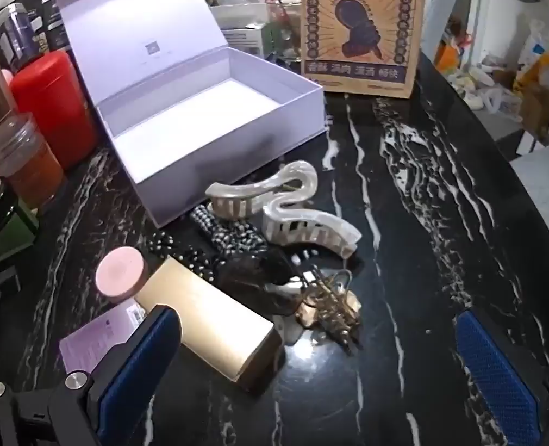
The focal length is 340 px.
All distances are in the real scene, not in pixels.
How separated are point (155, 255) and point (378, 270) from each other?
0.20 metres

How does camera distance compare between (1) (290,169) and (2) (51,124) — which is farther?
(2) (51,124)

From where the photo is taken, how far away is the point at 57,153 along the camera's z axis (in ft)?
1.27

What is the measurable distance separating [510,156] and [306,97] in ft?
4.13

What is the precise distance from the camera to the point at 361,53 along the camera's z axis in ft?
1.25

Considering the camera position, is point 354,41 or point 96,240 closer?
point 96,240

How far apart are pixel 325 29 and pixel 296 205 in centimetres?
25.7

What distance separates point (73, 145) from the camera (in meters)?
0.40

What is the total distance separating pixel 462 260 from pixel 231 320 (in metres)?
0.19

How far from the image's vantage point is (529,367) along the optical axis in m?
0.06

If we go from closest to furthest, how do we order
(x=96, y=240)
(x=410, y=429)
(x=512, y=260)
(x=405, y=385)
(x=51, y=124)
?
1. (x=410, y=429)
2. (x=405, y=385)
3. (x=512, y=260)
4. (x=96, y=240)
5. (x=51, y=124)

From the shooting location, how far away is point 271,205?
257 mm

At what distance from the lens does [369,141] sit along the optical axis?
36.2cm

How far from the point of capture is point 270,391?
0.21 m

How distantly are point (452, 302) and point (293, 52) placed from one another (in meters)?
0.47

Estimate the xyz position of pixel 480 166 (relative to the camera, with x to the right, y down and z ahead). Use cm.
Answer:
(22.7, -6.2, 31.7)

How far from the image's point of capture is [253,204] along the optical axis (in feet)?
0.90

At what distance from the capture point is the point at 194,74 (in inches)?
18.23

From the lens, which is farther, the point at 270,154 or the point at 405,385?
the point at 270,154

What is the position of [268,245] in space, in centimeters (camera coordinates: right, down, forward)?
(-0.5, 1.8, 28.0)

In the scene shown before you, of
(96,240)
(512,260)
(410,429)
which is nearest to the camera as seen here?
(410,429)

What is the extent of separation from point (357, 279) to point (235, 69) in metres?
0.39

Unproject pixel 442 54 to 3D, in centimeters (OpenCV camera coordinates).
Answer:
(97.1, -100.8, 162.1)
